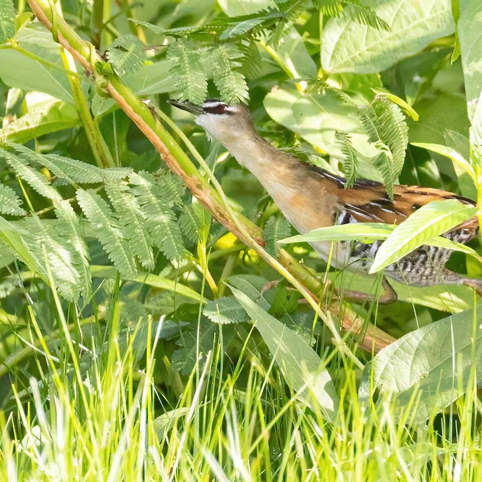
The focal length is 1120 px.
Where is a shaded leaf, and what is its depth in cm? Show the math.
Position in the image: (294, 359)
Endpoints: (232, 288), (333, 415)
Span in the image = √((333 - 232)² + (415 - 288)²) = 162 px
Physical span ≈ 7.2 cm
Distance from the camera = focal length × physical span / span in the image = 1120 × 7.2 / 162 = 49.8 cm
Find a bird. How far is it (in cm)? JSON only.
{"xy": [335, 202], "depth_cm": 60.2}
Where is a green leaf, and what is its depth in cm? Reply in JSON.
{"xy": [442, 356], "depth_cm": 49.6}
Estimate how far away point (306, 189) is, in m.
0.59
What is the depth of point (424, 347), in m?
0.50
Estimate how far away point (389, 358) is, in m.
0.50
